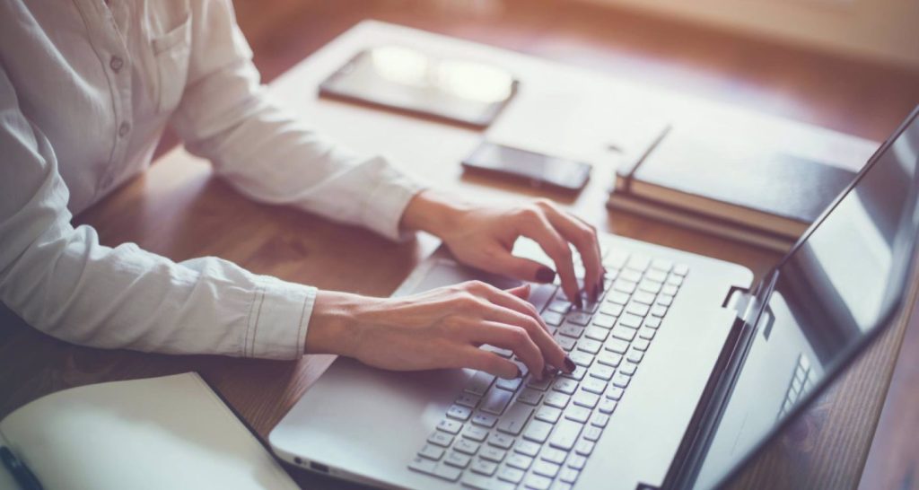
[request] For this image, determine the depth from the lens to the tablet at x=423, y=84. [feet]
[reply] Roughly 4.6 feet.
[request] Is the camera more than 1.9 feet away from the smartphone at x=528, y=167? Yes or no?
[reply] Yes.
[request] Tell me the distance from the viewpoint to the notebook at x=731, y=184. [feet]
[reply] Roughly 4.0 feet.
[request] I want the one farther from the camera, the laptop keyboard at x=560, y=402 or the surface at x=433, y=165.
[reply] The surface at x=433, y=165.
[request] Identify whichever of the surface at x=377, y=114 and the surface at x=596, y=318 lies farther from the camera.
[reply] The surface at x=377, y=114.
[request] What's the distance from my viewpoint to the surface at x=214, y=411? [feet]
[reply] Roughly 3.2 feet.
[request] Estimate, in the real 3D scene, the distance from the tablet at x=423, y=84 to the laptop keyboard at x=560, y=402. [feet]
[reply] Roughly 1.6 feet.
